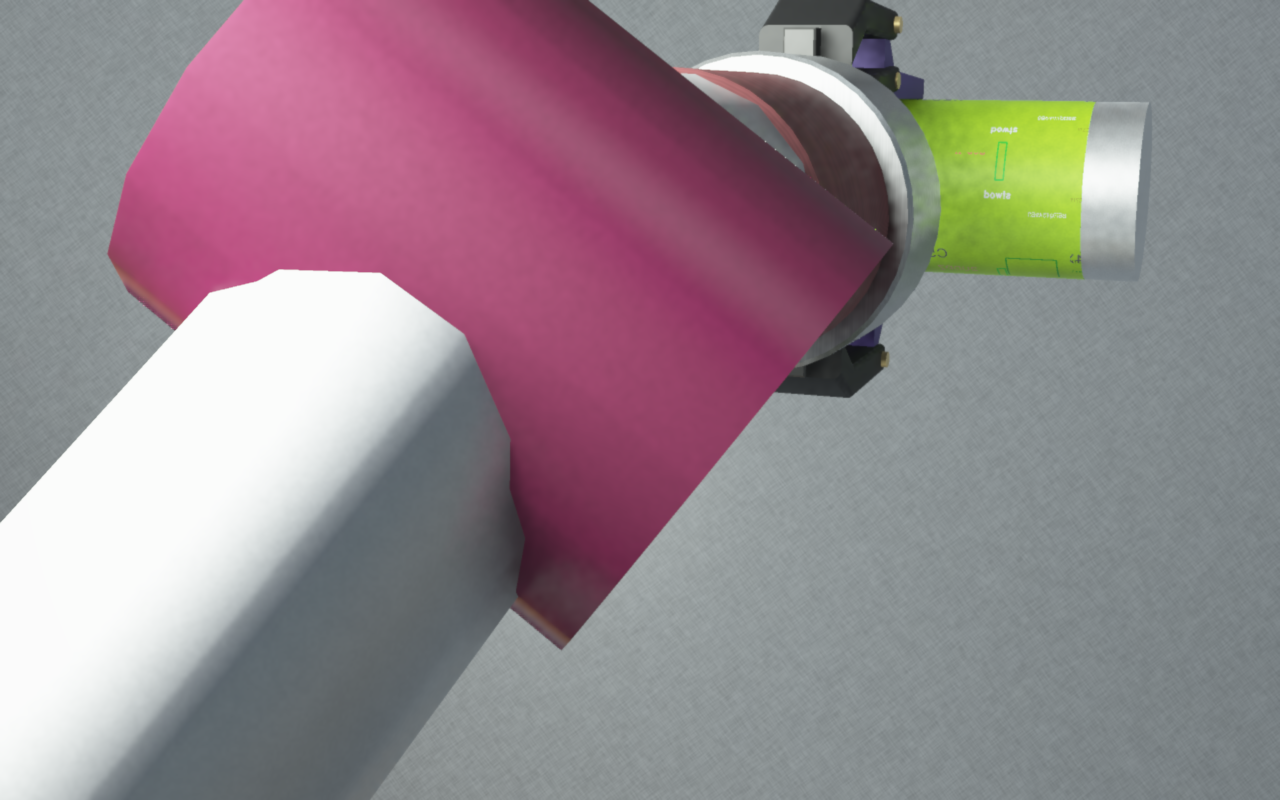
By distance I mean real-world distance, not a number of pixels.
The distance of point (540, 19) from point (200, 589) is about 9cm.
The distance of point (134, 40) from point (340, 609) is about 139cm.
The distance of point (485, 538) from point (628, 403) is about 3cm.
Depth comparison of point (1247, 422) and point (340, 609): the farther is point (1247, 422).
The distance from the camera to point (485, 538) is 22cm.
